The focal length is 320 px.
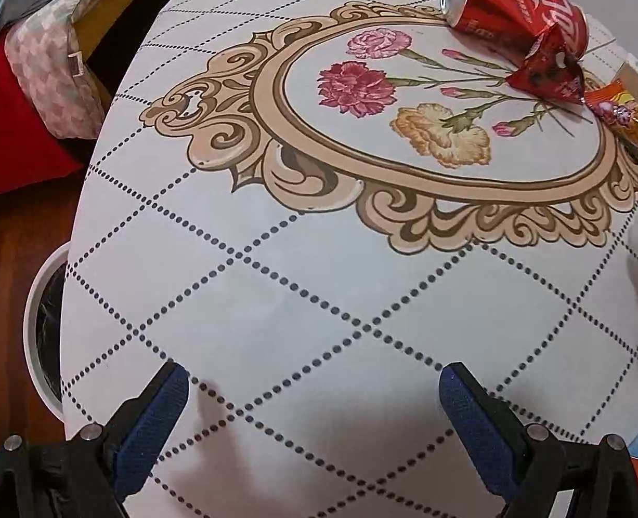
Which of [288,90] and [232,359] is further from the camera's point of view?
[288,90]

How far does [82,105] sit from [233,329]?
0.633 meters

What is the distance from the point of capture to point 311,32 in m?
0.182

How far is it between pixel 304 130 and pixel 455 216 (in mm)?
85

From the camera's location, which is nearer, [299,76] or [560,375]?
[560,375]

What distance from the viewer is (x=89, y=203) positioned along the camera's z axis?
0.154m

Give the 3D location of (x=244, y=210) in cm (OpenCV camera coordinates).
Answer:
(-3.4, -2.3, 14.2)

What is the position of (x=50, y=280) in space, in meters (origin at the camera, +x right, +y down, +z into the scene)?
(-0.384, 0.026, 0.336)

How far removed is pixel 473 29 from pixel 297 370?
24.0 centimetres

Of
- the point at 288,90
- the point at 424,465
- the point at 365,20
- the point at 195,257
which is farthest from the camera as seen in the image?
the point at 365,20

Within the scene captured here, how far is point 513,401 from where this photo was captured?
10.8cm

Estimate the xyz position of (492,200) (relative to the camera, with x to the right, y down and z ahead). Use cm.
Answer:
(8.3, -2.9, 13.5)

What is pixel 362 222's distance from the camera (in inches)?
5.36

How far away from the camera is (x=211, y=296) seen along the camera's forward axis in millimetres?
131

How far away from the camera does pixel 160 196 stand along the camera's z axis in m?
0.149

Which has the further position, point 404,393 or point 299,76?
point 299,76

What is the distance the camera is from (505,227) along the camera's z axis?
13.1 cm

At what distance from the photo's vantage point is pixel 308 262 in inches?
5.22

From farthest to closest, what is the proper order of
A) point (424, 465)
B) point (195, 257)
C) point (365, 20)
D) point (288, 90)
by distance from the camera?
point (365, 20) > point (288, 90) > point (195, 257) > point (424, 465)

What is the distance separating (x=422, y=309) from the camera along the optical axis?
0.123m

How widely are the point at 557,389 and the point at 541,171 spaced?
0.369 feet

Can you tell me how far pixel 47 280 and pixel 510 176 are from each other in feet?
1.728

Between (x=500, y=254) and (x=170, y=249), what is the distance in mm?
153
